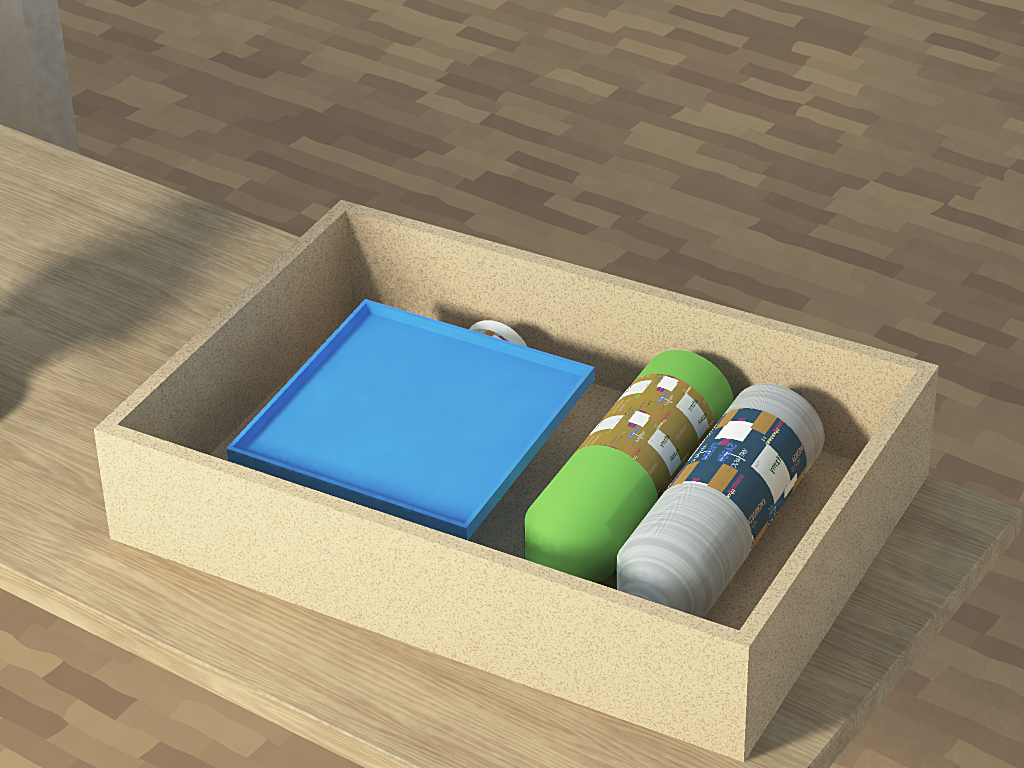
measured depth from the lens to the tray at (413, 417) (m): 2.23
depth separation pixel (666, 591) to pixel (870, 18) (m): 2.74
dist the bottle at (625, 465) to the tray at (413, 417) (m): 0.20
